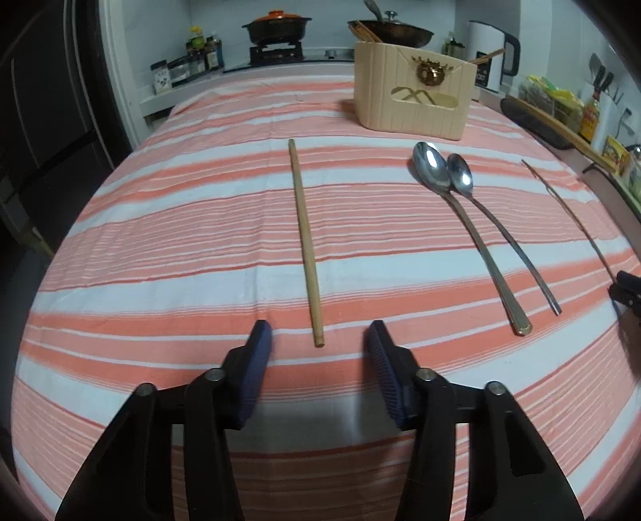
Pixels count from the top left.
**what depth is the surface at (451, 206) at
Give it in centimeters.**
18.8 centimeters

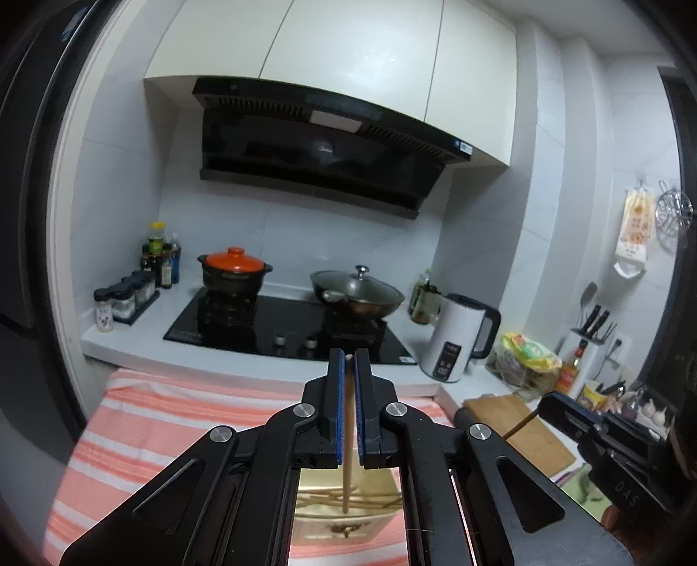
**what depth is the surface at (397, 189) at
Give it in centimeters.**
97.0 centimeters

